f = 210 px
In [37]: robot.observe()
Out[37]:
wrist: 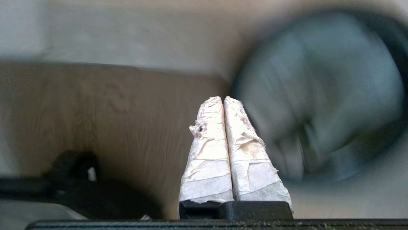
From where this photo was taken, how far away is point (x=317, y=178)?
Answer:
approx. 243 mm
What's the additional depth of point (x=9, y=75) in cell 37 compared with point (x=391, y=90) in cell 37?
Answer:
approx. 345 mm
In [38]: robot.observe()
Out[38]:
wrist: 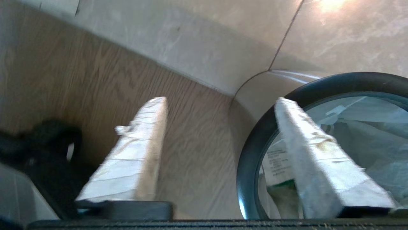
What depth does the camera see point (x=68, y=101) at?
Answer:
approx. 581 mm
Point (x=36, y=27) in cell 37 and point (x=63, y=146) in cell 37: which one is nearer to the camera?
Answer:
point (x=36, y=27) in cell 37
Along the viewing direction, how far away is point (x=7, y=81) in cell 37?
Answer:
approx. 589 mm
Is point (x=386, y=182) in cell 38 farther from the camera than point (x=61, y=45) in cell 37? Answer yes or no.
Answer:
no
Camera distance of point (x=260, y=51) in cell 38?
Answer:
approx. 501 mm
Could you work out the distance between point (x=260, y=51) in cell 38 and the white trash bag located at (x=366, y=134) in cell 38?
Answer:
approx. 311 mm
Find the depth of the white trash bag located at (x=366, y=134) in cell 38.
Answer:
approx. 260 mm
